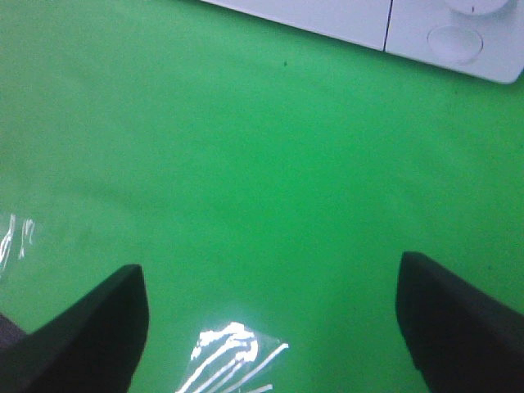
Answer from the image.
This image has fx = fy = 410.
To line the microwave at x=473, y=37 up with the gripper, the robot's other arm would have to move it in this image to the left.
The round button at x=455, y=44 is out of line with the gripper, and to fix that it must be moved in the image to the left.
